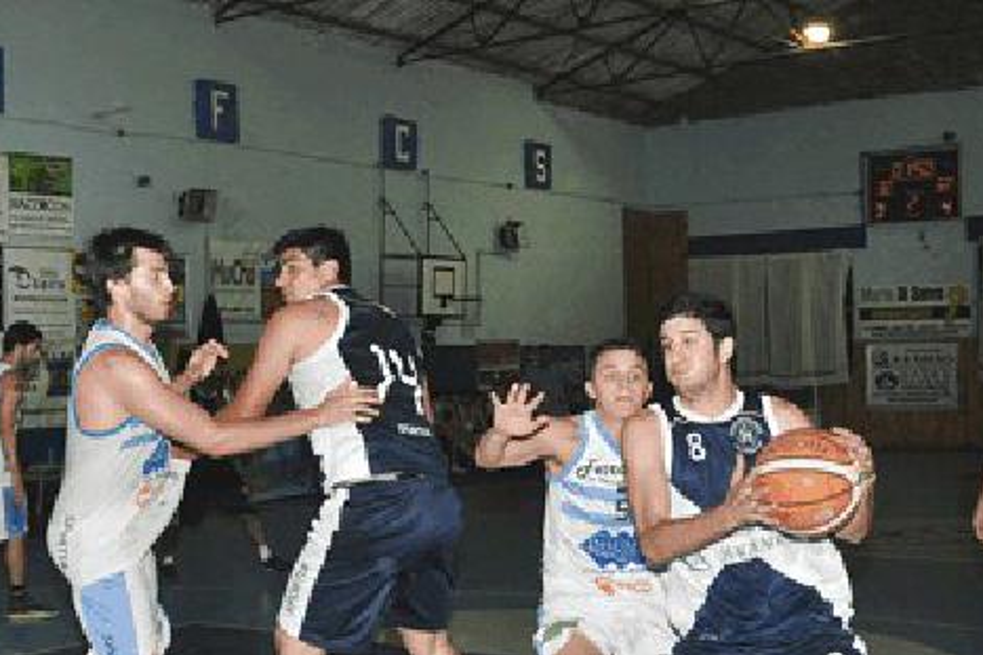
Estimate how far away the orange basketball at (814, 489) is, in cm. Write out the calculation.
Endpoints: (750, 479), (866, 479)
Physical size ≈ 26.6 cm
Apparent size = 866 − 750 = 116 px
Focal length ≈ 1790 px
Depth = focal length × physical size ÷ apparent size = 1790 × 26.6 ÷ 116 = 410.5 cm
